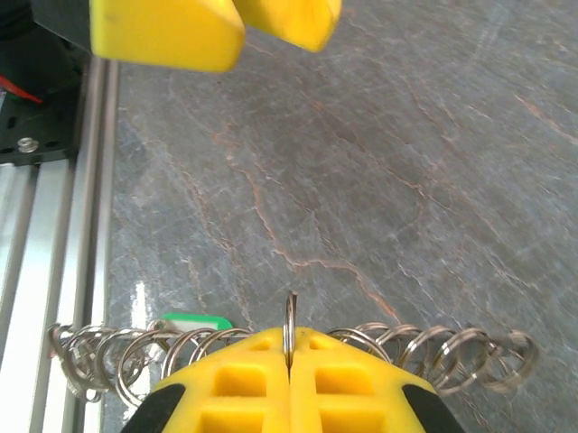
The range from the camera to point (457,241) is 0.261 m.
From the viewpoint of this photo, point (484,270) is 0.248 m away.
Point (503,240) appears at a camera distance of 0.262 m.
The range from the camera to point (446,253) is 0.255 m.
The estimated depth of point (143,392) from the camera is 0.205 m.
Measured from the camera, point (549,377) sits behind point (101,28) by 0.124 m.
